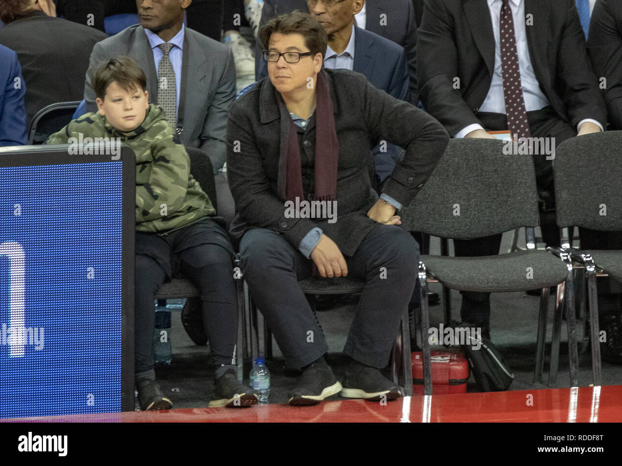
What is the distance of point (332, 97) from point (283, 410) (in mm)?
1547

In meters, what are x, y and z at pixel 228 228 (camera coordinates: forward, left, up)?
(6.27, 0.34, 0.02)

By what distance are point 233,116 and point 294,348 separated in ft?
3.50

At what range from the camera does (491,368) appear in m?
5.72

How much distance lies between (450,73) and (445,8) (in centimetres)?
33

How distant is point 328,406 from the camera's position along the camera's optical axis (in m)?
4.73

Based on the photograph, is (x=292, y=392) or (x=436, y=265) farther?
(x=436, y=265)

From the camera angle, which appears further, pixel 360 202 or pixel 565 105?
pixel 565 105

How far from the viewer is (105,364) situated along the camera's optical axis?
3869 millimetres

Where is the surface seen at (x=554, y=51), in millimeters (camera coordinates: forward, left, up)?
(7336, -1160, 863)

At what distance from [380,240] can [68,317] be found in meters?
1.79

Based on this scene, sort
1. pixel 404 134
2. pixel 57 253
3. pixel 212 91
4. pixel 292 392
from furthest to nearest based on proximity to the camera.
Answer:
pixel 212 91 → pixel 404 134 → pixel 292 392 → pixel 57 253

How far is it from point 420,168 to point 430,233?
2.71 ft

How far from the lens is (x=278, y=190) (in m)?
5.60

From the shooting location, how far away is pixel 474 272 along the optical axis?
570cm

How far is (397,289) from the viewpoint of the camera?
518 centimetres

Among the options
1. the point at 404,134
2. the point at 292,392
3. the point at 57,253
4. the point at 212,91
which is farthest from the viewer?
the point at 212,91

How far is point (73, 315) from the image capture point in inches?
150

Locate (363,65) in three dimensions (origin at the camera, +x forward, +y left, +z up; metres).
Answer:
(7.18, -0.24, 0.78)

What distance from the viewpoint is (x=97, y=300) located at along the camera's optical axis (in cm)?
388

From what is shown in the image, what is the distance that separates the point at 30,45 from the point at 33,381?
14.0 ft

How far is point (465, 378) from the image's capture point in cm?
571

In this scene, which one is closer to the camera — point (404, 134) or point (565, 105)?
point (404, 134)
